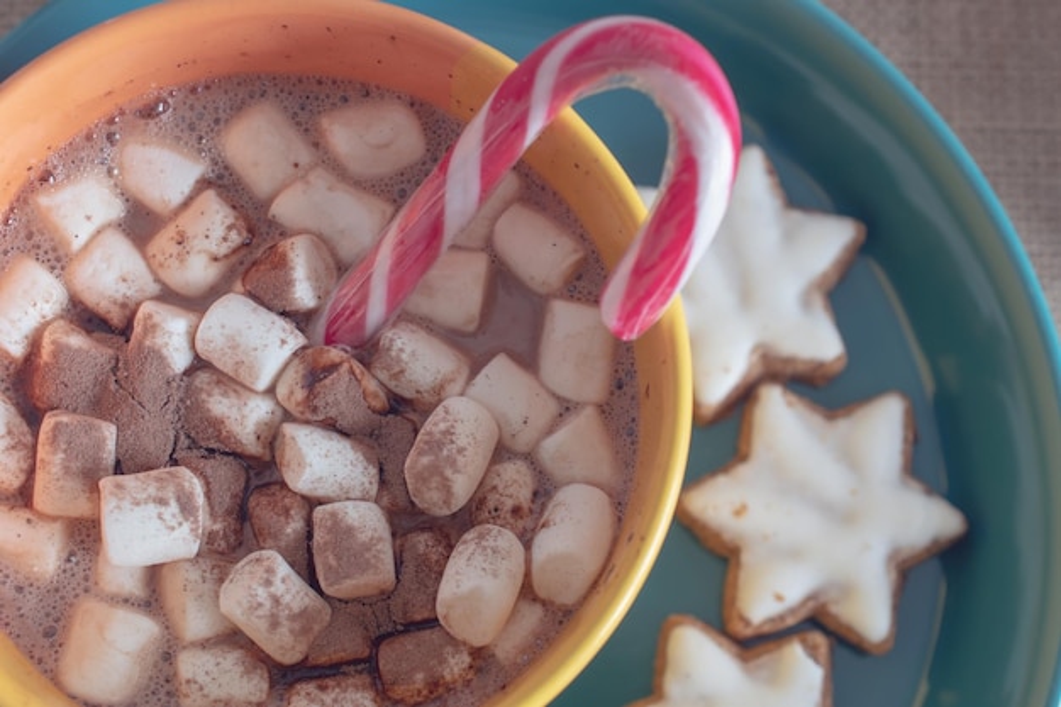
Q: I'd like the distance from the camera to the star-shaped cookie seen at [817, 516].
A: Its depth is about 28.2 cm.
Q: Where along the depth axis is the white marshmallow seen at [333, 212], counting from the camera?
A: It's roughly 26.2 cm from the lens.
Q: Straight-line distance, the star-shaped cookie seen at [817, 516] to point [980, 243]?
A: Best guess: 4.6 cm.
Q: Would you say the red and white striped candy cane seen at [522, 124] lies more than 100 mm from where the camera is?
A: yes
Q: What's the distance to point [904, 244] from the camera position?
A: It's 28.7 cm away.
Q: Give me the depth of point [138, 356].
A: I'd estimate 25.3 cm.
